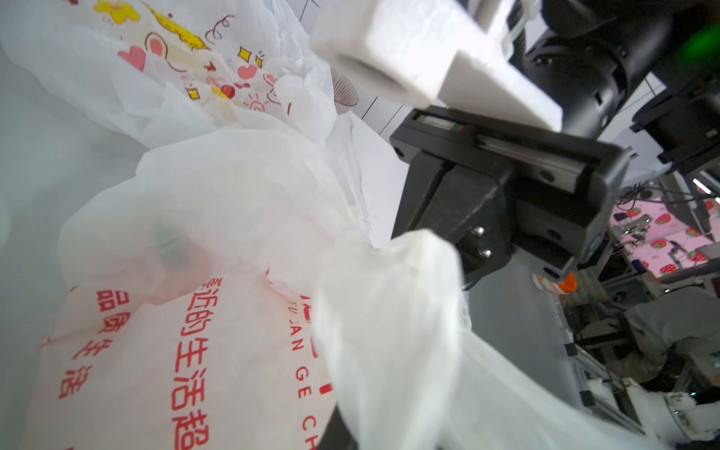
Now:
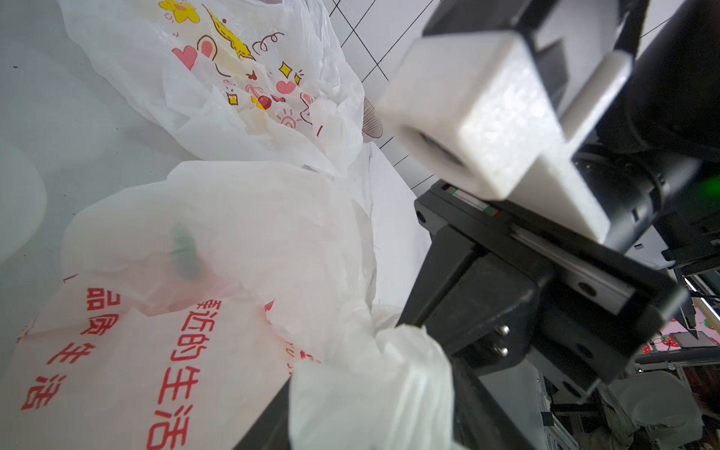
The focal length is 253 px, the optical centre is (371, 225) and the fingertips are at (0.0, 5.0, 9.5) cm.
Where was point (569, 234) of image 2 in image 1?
[522, 129]
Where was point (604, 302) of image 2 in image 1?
[561, 184]
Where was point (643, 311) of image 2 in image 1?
[590, 181]
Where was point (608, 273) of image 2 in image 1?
[561, 157]
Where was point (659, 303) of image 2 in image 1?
[602, 170]
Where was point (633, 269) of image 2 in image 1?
[579, 144]
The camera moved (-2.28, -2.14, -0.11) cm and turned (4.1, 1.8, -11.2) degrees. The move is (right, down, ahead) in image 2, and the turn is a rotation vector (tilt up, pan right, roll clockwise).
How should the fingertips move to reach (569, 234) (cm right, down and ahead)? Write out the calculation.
Match in image 1: (522, 129)
Lens distortion: small, but non-square pixels can throw off triangulation
Estimated depth ≈ 9.8 cm
Right of the camera = (x - centre x) * depth / focal length = (569 - 371) * 9.8 / 253 = 7.7 cm
Down from the camera = (y - centre y) * depth / focal length = (234 - 225) * 9.8 / 253 = 0.3 cm
Offset = (right, down, depth) - fingertips = (7.7, 0.3, 9.8) - (0.0, 5.0, 9.5) = (7.7, -4.7, 0.3) cm
Between the fingers? no
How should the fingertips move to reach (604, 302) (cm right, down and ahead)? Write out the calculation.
Match in image 1: (561, 184)
Lens distortion: small, but non-square pixels can throw off triangulation
Estimated depth ≈ 9.2 cm
Right of the camera ≈ 8.4 cm
Down from the camera ≈ 2.6 cm
Offset = (right, down, depth) - fingertips = (8.4, 2.6, 9.2) - (0.0, 5.0, 9.5) = (8.4, -2.4, -0.3) cm
Between the fingers? no
